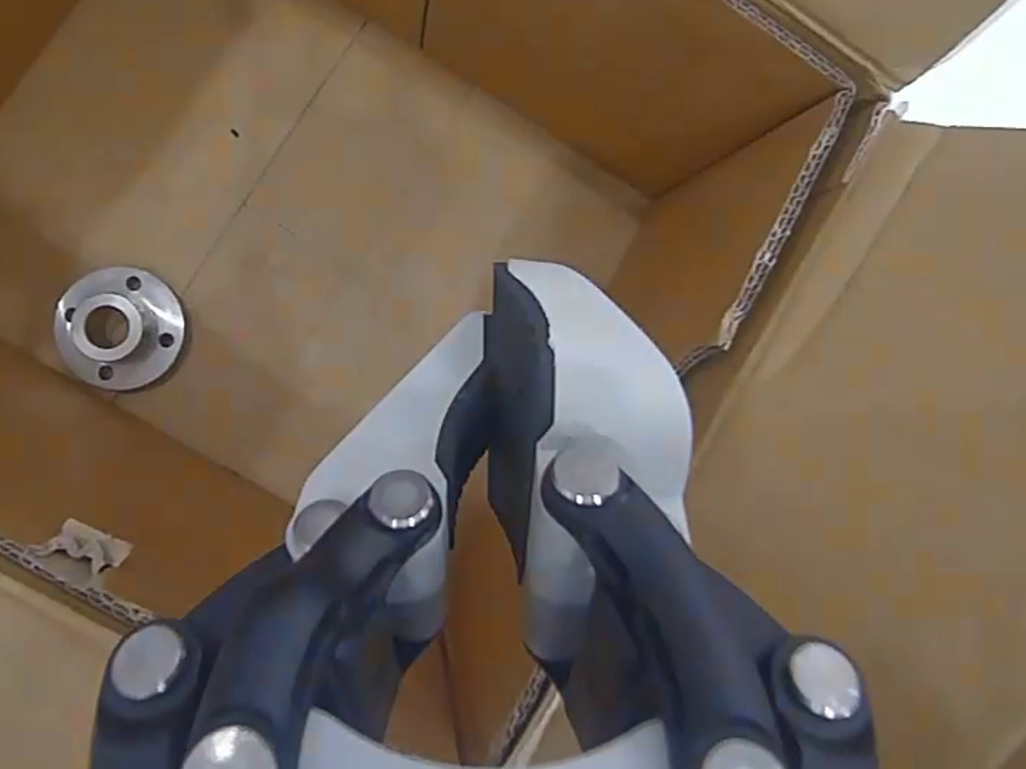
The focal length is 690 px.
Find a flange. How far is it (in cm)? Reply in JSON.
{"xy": [123, 333], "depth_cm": 30.9}
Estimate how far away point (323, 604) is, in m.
0.074
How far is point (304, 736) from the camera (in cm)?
6.2
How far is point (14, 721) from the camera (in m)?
0.158
